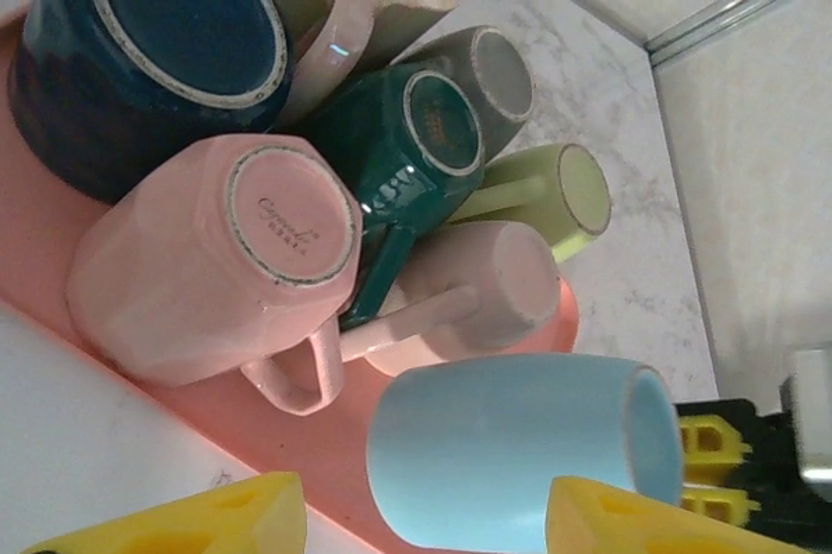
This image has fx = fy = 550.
(1) To reach the tray at pixel x=278, y=450, which vertical direction in the picture must the dark blue mug at pixel x=145, y=70 travel?
Solution: down
(2) To back off from the teal mug at pixel x=397, y=141, should the gripper slide right or left?
Solution: right
(3) Which way in the image, up or down, should the robot move the tray at pixel x=278, y=450 to put it at the teal mug at pixel x=397, y=141?
Solution: up
(4) Does the gripper lie to the right of the faceted pink mug at pixel x=215, y=265 in the frame? (yes/no)
Solution: Yes
(5) From the camera's view, is the tray at pixel x=278, y=450 to the right of my hand? (yes/no)
Solution: No
(6) Relative to where the faceted pink mug at pixel x=215, y=265 is, is the yellow-green mug at pixel x=564, y=189 closer to the lens or farther from it?
Solution: farther
(7) To get to the dark blue mug at pixel x=145, y=70, does the faceted pink mug at pixel x=215, y=265 need to travel up or down in the frame?
Solution: up
(8) in terms of distance from the camera, is the faceted pink mug at pixel x=215, y=265 farther or closer than the tray at pixel x=278, y=450?
Solution: closer
